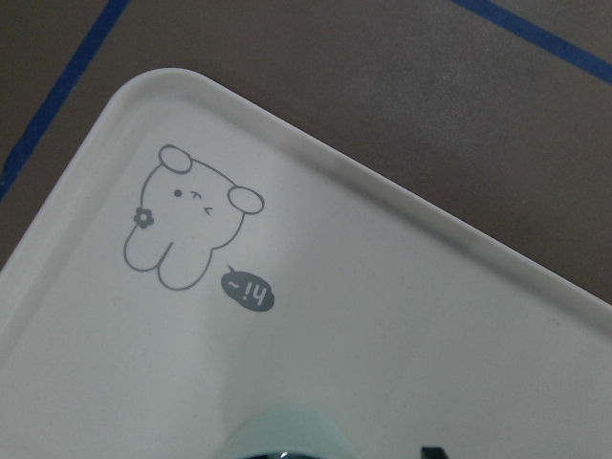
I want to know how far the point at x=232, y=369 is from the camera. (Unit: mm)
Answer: 218 mm
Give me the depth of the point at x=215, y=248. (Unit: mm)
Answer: 224 mm
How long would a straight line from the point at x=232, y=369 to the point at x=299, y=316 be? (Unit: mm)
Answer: 42 mm
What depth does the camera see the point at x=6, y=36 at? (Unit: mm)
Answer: 238 mm
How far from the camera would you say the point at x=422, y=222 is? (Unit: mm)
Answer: 222 mm
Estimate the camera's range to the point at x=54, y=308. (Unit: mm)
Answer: 220 mm
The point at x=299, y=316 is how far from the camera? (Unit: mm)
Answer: 220 mm
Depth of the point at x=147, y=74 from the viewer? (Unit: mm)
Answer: 227 mm
